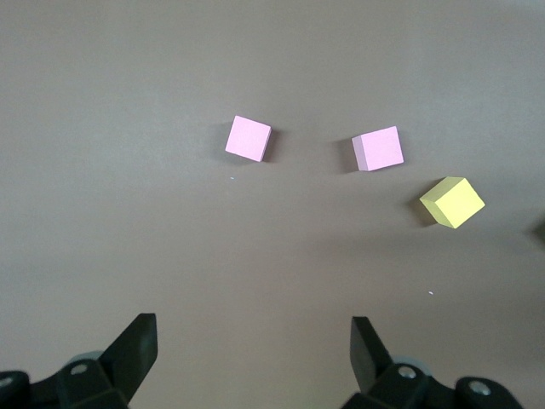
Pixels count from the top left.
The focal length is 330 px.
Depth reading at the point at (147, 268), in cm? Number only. 63.2
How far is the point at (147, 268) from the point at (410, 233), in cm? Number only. 50.4
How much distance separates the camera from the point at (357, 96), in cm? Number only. 58.5
